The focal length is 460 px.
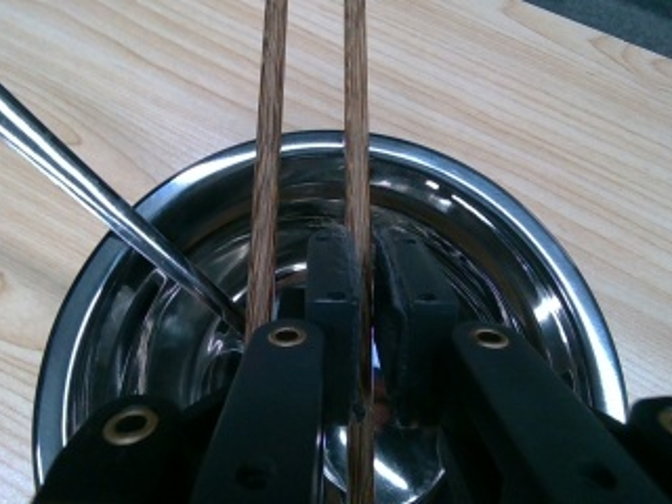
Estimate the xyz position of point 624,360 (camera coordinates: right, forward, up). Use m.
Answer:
(0.104, 0.166, -0.039)

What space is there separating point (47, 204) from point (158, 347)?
9.4 centimetres

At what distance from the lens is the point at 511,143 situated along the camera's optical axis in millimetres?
200

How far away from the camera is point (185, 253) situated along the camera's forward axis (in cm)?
12.7

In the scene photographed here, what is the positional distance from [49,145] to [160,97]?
101mm

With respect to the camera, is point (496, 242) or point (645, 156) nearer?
point (496, 242)

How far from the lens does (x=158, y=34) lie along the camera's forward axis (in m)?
0.21

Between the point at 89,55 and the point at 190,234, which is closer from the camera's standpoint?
the point at 190,234

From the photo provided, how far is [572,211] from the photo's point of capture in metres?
0.19

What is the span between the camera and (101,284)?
0.11 m

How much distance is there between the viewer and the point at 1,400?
0.15 metres

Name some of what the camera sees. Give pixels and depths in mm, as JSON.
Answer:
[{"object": "shiny steel bowl", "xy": [521, 225], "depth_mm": 127}, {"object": "metal utensil handle", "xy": [28, 127], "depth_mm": 106}]

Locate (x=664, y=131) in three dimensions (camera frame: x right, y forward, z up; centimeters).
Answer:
(14.8, 20.7, 5.4)

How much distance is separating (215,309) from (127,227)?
0.03 m

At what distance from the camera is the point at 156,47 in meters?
0.21

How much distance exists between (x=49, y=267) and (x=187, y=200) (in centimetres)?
8.0

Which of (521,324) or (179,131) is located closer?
(521,324)

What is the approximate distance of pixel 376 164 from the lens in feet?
0.42
